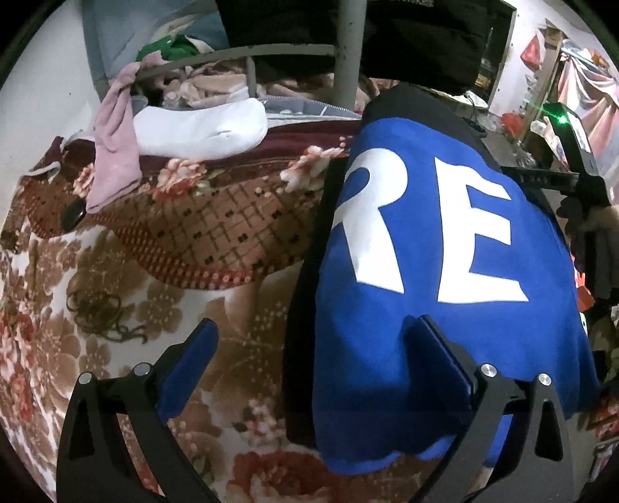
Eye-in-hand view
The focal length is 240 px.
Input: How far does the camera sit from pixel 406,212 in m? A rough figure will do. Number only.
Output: 0.13
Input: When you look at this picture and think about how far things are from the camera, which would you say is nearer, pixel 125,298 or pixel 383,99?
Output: pixel 383,99
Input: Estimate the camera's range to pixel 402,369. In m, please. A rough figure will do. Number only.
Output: 0.09
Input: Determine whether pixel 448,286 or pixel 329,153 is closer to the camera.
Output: pixel 448,286
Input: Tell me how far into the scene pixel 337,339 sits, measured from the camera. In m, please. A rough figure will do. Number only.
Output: 0.11
